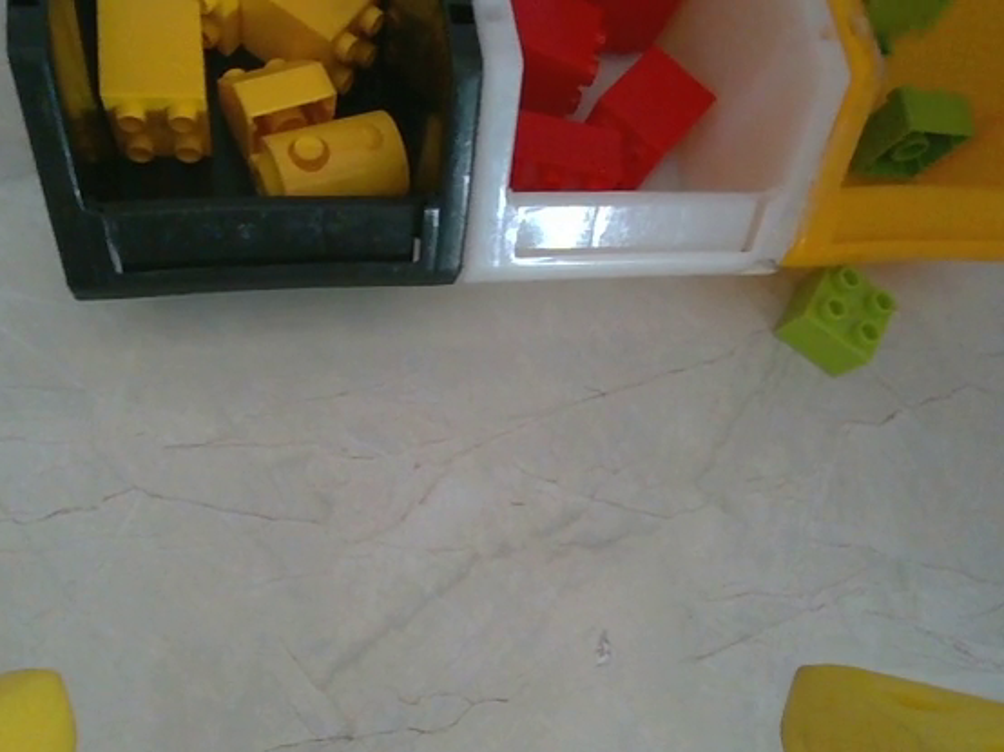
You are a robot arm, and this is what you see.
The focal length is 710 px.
Q1. What's the distance from my viewpoint to the lime green studded brick near (x=836, y=318)? Use m. Just the number.
A1. 0.266

Q2. distance camera the black plastic bin near (x=160, y=227)
Use m. Just the number.
A2. 0.204

Q3. What width must the gripper clear to close on the lime green studded brick near (x=836, y=318)? Use m. Just the number.
A3. 0.036

Q4. What's the distance to the white bin near (x=718, y=209) from the camera position? Use m. Just the number.
A4. 0.242

